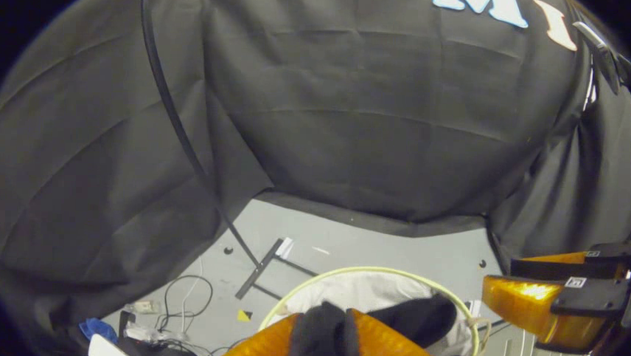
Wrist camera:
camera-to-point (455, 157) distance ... 69.9cm
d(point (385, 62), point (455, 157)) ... 42.0cm
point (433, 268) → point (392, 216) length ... 30.8cm
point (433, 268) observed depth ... 72.6cm
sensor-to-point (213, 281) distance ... 81.8cm
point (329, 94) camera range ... 74.7cm
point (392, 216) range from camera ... 94.2cm
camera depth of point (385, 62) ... 62.1cm
